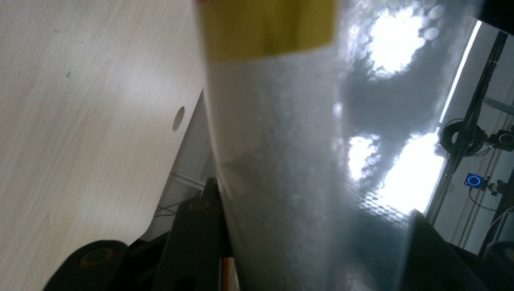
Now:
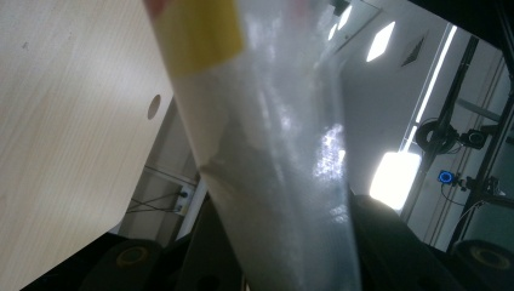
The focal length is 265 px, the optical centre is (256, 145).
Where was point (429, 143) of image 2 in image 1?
[455, 145]
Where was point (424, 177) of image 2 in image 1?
[450, 180]
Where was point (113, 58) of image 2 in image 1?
[143, 77]
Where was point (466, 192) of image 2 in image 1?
[497, 196]
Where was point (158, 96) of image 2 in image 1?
[182, 108]
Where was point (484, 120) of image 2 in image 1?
[513, 120]
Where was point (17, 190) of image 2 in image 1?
[59, 210]
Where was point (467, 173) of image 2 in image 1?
[497, 177]
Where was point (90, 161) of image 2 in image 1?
[121, 176]
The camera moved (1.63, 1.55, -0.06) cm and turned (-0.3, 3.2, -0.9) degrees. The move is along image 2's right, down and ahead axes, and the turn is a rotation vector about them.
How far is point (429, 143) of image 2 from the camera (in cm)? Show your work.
In image 1: (455, 145)
Lens distortion: small
Corrected for the turn = (455, 145) rotated by (0.3, -3.2, 0.9) degrees = (433, 147)
Shift in x = 433 - 429 = 4 px, too small to triangulate
Estimated depth ≈ 120.8 cm
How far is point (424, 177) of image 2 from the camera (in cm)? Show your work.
In image 1: (450, 180)
Lens distortion: small
Corrected for the turn = (450, 180) rotated by (0.3, -3.2, 0.9) degrees = (427, 180)
Shift in x = 427 - 424 = 3 px, too small to triangulate
Estimated depth ≈ 123.7 cm
